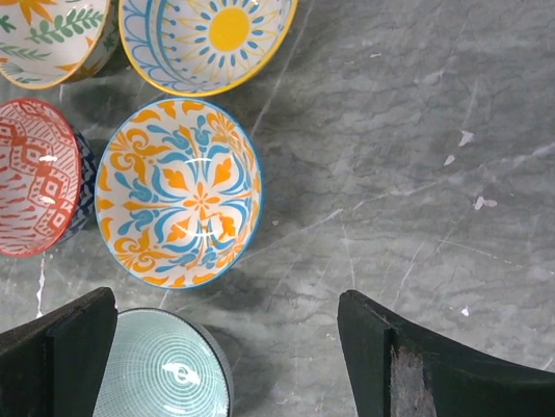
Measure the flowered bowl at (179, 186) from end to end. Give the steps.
Real size ≈ 11.9 cm
Endpoints: (178, 99), (178, 287)
Apparent size = 287 - 99 = 188 px
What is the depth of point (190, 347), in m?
0.301
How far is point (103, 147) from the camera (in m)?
0.343
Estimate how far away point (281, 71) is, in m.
0.289
